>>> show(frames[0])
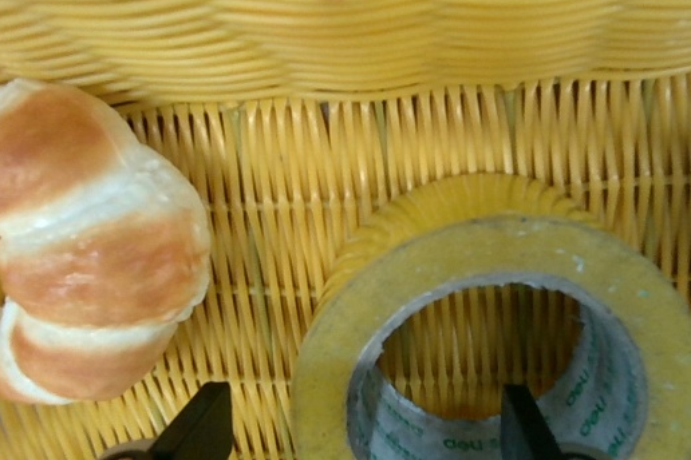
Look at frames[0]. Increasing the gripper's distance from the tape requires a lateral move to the left.
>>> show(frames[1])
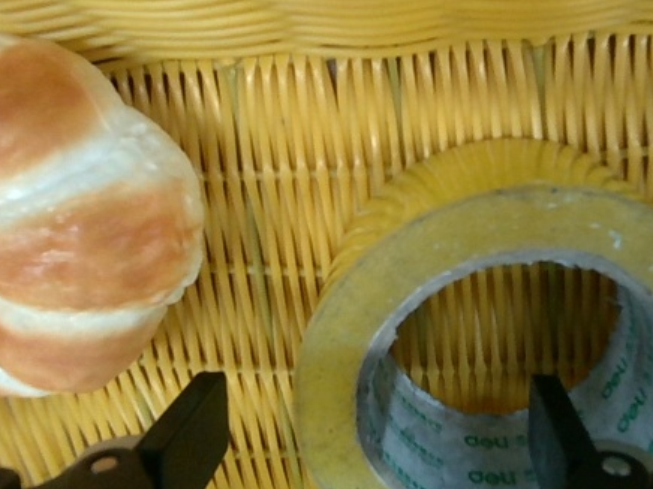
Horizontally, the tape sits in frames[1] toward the right.
